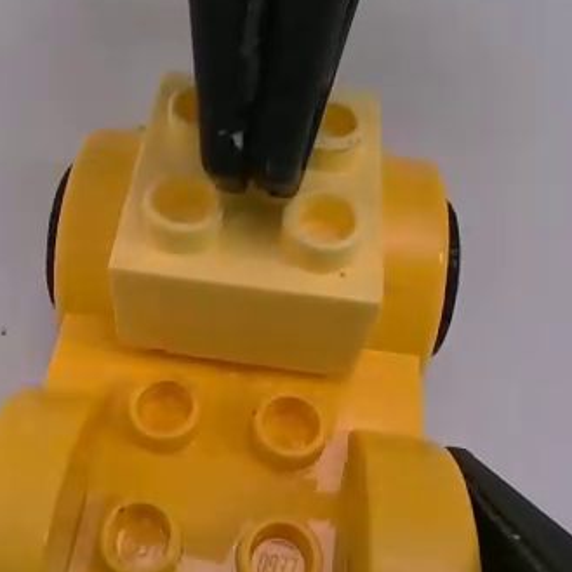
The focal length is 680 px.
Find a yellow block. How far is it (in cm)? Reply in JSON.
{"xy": [251, 279], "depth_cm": 8.0}
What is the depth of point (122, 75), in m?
0.161
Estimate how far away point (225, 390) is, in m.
0.092
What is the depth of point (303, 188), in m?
0.085
